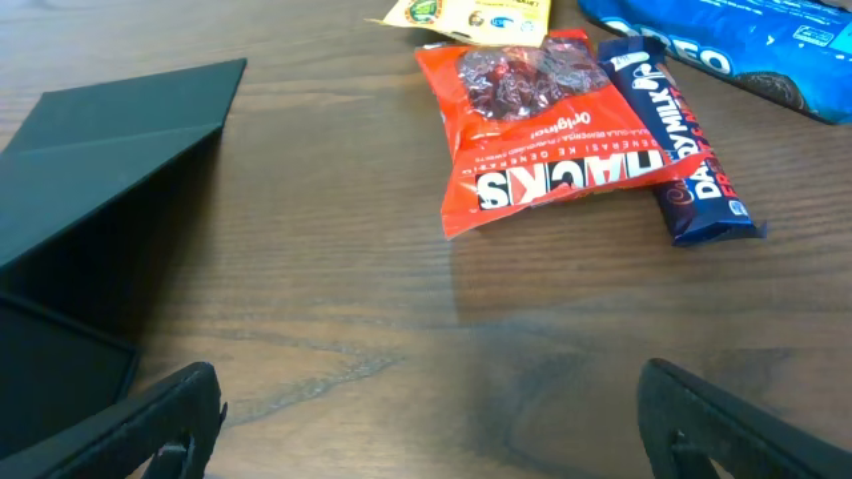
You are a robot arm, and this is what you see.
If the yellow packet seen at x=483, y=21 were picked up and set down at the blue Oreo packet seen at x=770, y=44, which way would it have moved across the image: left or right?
Right

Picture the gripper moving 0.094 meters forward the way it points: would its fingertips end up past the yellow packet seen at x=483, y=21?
No

